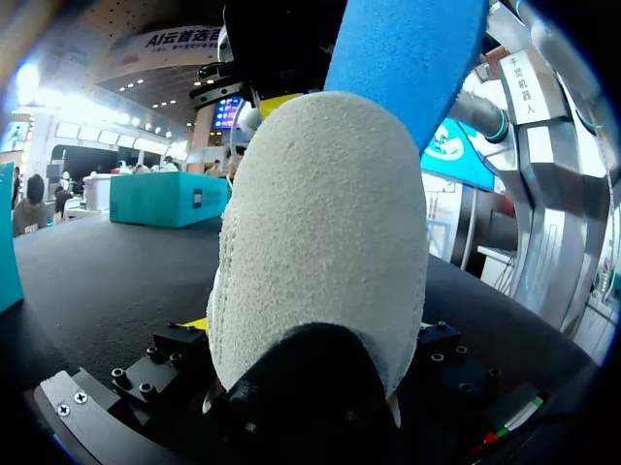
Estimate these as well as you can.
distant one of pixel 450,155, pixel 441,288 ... pixel 450,155
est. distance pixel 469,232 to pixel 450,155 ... 0.73m
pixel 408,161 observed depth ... 0.05m
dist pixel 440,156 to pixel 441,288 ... 1.59m
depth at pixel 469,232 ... 1.50m
